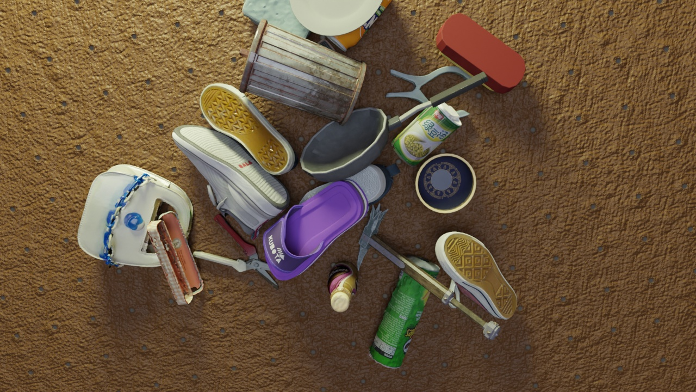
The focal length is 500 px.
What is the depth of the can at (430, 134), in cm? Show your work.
Edges: (405, 163), (464, 110)
True span across the view ≈ 14.5 cm
Span in the image = √((464 − 405)² + (163 − 110)²) = 79 px
Distance = focal length × true span ÷ span in the image = 500 × 14.5 ÷ 79 = 91.8 cm
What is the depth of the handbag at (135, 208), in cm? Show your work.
Edges: (80, 219), (192, 218)
True span across the view ≈ 22.1 cm
Span in the image = √((192 − 80)² + (219 − 218)²) = 112 px
Distance = focal length × true span ÷ span in the image = 500 × 22.1 ÷ 112 = 98.7 cm
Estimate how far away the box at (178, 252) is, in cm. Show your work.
Edges: (159, 216), (192, 299)
True span across the view ≈ 17.6 cm
Span in the image = √((192 − 159)² + (299 − 216)²) = 89 px
Distance = focal length × true span ÷ span in the image = 500 × 17.6 ÷ 89 = 98.9 cm
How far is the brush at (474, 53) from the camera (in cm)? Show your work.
Edges: (441, 25), (519, 83)
True span across the view ≈ 17.7 cm
Span in the image = √((519 − 441)² + (83 − 25)²) = 97 px
Distance = focal length × true span ÷ span in the image = 500 × 17.7 ÷ 97 = 91.2 cm
